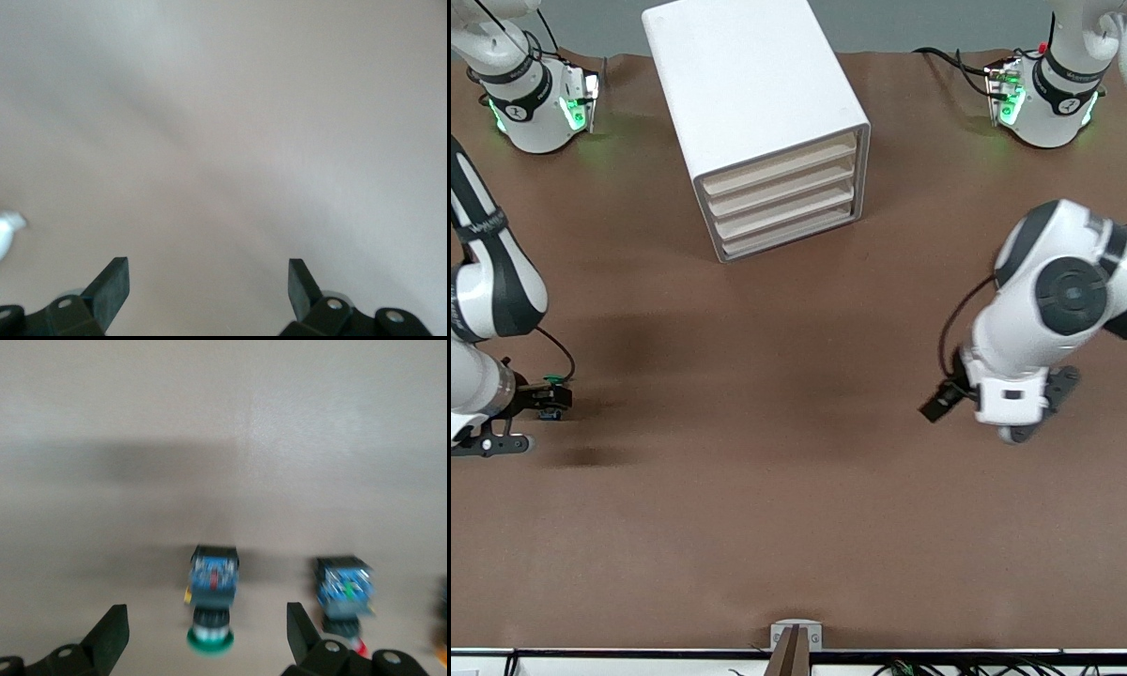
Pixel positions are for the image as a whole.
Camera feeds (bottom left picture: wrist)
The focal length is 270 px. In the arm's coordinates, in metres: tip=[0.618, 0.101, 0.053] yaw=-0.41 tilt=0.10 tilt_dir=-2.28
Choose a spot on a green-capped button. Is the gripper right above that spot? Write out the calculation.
Green-capped button: pixel (214, 574)
Spot straight below the gripper: (210, 585)
Error right in the image ~ 0.002 m
Error up in the image ~ 0.007 m
Image right, in the arm's axes = (cos(yaw), sin(yaw)) = (cos(-0.41), sin(-0.41)) = (0.917, -0.399)
Image up, in the arm's axes = (-sin(yaw), cos(yaw)) = (0.399, 0.917)
Move = error right * image right + error up * image up = 0.002 * (0.917, -0.399) + 0.007 * (0.399, 0.917) = (0.005, 0.006) m
New position = tip + move = (0.618, 0.101) + (0.005, 0.006) = (0.623, 0.107) m
Length of the move = sqrt(0.005**2 + 0.006**2) = 0.008 m
Lined up (within 0.02 m)? 0.008 < 0.02, so yes
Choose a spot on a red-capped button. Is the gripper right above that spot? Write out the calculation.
Red-capped button: pixel (342, 596)
Spot straight below the gripper: (210, 585)
Error right in the image ~ 0.094 m
Error up in the image ~ -0.010 m
Image right, in the arm's axes = (cos(yaw), sin(yaw)) = (cos(-0.41), sin(-0.41)) = (0.917, -0.399)
Image up, in the arm's axes = (-sin(yaw), cos(yaw)) = (0.399, 0.917)
Move = error right * image right + error up * image up = 0.094 * (0.917, -0.399) + (-0.010) * (0.399, 0.917) = (0.082, -0.047) m
New position = tip + move = (0.618, 0.101) + (0.082, -0.047) = (0.700, 0.054) m
Length of the move = sqrt(0.082**2 + (-0.047)**2) = 0.095 m
Lined up (within 0.02 m)? 0.095 >= 0.02, so no
